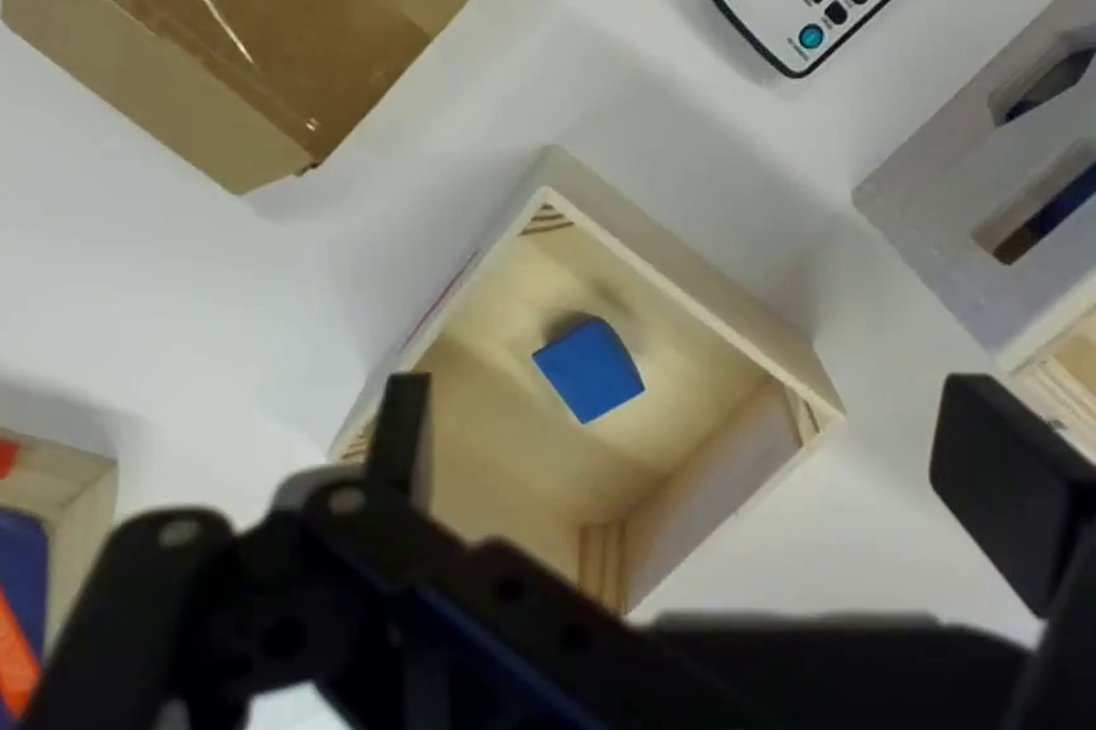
gripper aperture needed for the small blue block at (585, 362)?
3.2 cm
I need the actual distance from the small open-topped wooden box at (608, 493) to the small blue block at (585, 362), not the on-screen one.
7.1 cm
